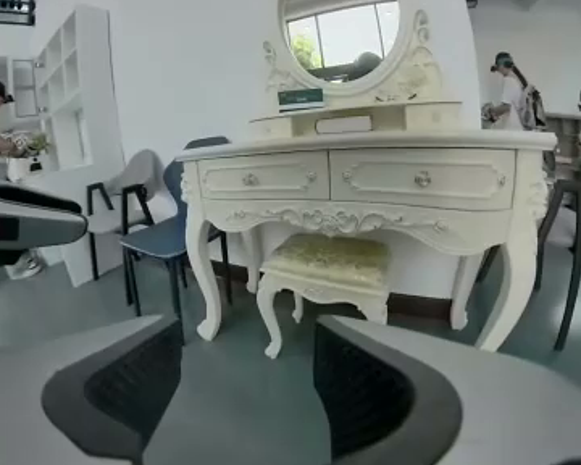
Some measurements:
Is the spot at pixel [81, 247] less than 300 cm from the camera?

yep

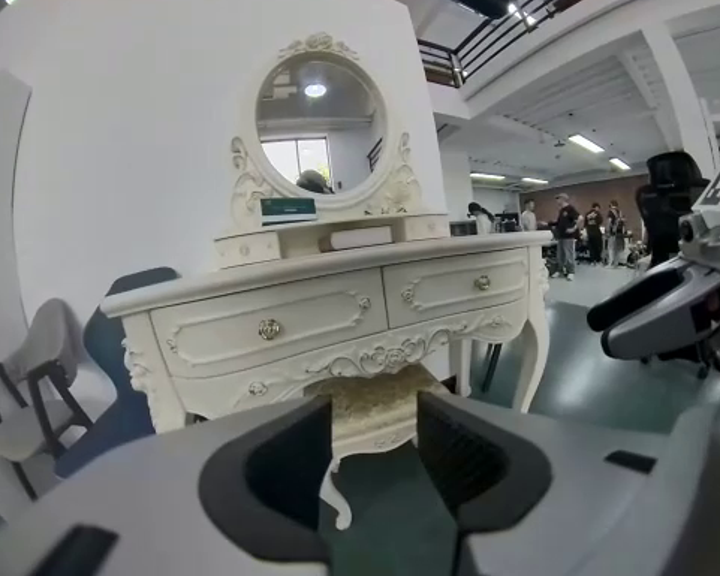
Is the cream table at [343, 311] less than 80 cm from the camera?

yep

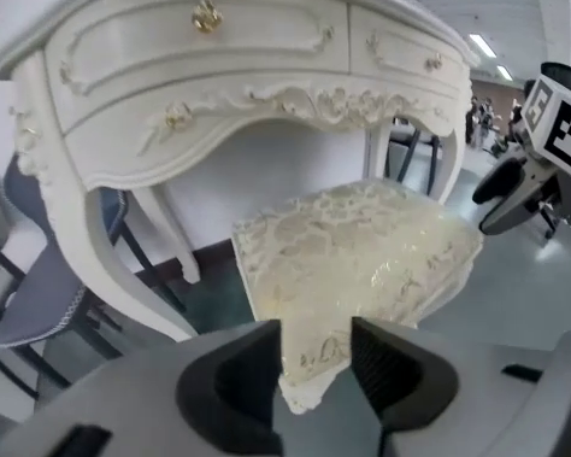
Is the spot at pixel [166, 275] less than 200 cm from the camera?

yep

